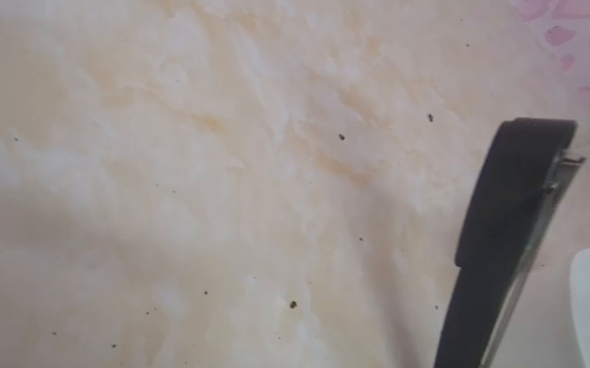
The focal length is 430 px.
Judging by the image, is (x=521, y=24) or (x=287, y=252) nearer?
(x=287, y=252)

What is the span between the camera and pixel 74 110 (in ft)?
0.539

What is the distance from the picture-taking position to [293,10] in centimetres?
29.5

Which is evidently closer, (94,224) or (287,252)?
(94,224)

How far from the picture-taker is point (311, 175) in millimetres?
258

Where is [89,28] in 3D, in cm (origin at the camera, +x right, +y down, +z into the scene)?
(-8.8, -6.1, 18.1)

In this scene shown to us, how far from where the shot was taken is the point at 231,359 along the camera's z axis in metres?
0.181

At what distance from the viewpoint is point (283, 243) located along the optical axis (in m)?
0.226

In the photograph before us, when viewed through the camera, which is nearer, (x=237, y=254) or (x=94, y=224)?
(x=94, y=224)

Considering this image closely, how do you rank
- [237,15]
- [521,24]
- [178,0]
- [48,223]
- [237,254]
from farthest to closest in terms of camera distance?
1. [521,24]
2. [237,15]
3. [178,0]
4. [237,254]
5. [48,223]

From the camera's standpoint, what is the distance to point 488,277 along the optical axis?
0.218 meters

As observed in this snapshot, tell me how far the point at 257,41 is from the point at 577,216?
0.495 metres

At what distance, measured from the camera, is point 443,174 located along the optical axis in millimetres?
377

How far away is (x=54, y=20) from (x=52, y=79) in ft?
0.083

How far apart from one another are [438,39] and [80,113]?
0.357m

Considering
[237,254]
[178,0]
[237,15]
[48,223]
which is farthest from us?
[237,15]

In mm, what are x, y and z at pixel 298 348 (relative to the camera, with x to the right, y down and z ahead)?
(1, 77, 211)

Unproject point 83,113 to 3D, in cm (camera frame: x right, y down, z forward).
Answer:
(-8.5, -2.7, 16.7)

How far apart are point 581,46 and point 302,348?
0.697 m

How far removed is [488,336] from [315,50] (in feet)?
0.602

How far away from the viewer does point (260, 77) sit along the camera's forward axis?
25.1cm

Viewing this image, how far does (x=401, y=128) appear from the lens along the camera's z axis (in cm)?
34.9

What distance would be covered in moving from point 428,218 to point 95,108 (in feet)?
0.818
